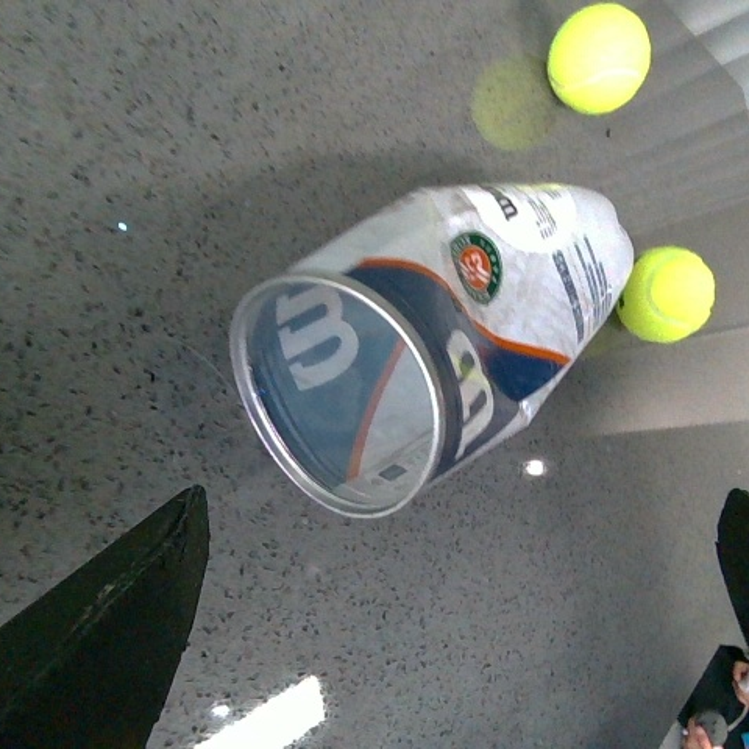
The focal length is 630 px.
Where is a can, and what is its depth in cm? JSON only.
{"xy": [412, 344], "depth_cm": 16.1}
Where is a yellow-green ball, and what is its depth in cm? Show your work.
Position in the image: (599, 50)
Edge pixels: (559, 30), (640, 85)
Size in the image = √((640 − 559)² + (85 − 30)²) = 98 px
True size ≈ 6.6 cm
Depth = focal length × true size / size in the image = 630 × 6.6 / 98 = 42.4 cm
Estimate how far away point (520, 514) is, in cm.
32.4
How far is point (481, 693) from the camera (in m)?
0.28
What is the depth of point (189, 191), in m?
0.20
